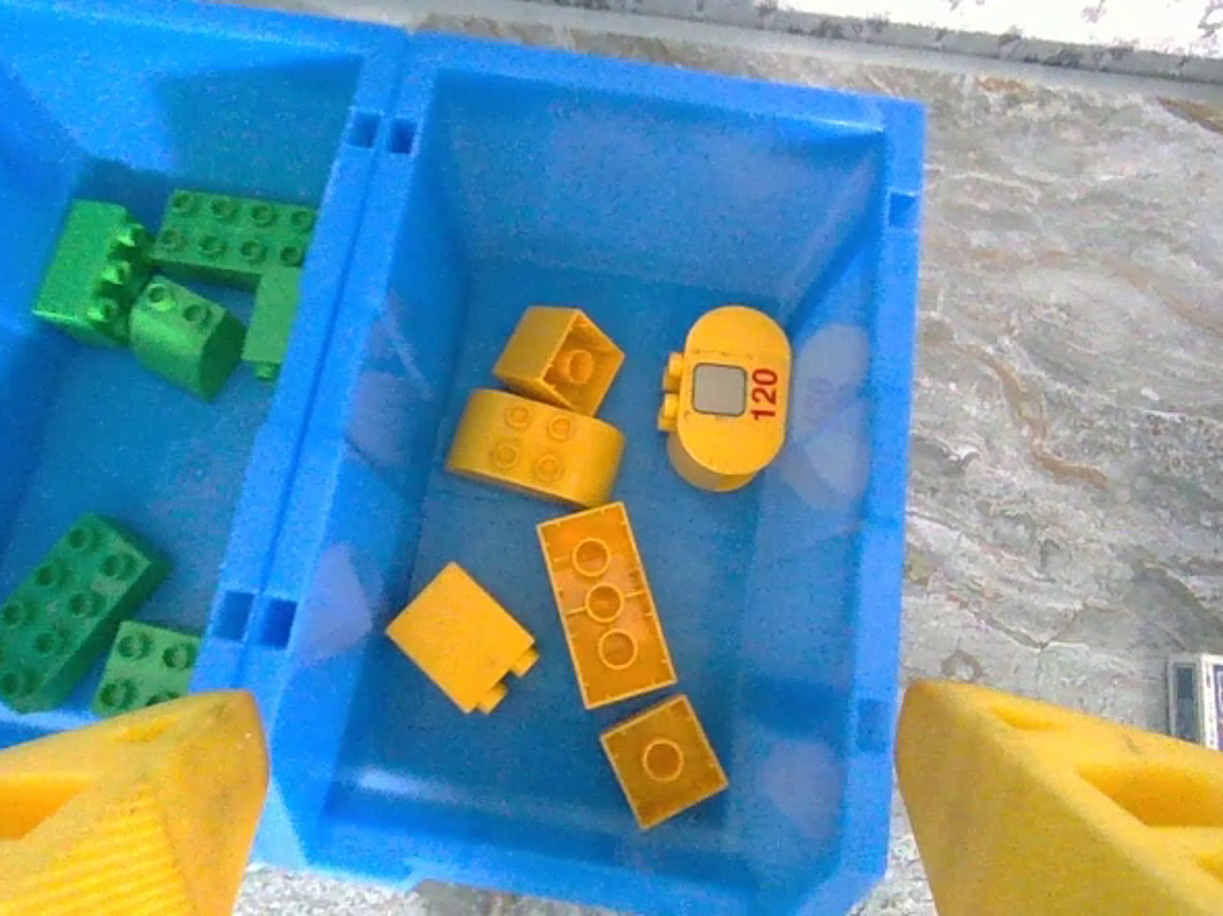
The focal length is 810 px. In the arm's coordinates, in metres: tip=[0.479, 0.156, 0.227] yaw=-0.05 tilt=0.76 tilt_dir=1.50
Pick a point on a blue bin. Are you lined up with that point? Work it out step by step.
Blue bin: pixel (902, 336)
Where the gripper would land, going straight down: (574, 700)
Offset right in the picture ≈ 0.088 m
Offset up in the picture ≈ 0.090 m
Picture right, in the arm's axes = (cos(yaw), sin(yaw)) = (cos(-0.05), sin(-0.05)) = (0.999, -0.050)
Picture up, in the arm's axes = (-sin(yaw), cos(yaw)) = (0.050, 0.999)
Move = offset right * picture right + offset up * picture up = 0.088 * (0.999, -0.050) + 0.090 * (0.050, 0.999) = (0.092, 0.086) m
New position = tip + move = (0.479, 0.156) + (0.092, 0.086) = (0.571, 0.242) m
Length of the move = sqrt(0.092^2 + 0.086^2) = 0.126 m
Lined up (within 0.02 m)? 0.126 >= 0.02, so no
